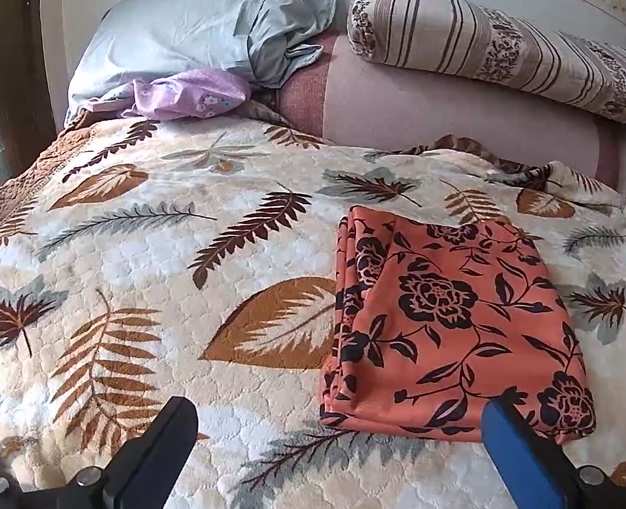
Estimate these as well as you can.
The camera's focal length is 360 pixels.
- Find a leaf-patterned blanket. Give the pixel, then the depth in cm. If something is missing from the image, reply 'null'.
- (x=115, y=259), 38 cm
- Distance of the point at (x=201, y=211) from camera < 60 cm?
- Yes.
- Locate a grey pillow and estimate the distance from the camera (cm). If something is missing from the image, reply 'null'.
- (x=197, y=29), 66 cm
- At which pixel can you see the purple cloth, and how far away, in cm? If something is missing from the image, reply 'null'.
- (x=186, y=94), 60 cm
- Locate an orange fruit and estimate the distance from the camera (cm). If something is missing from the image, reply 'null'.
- null
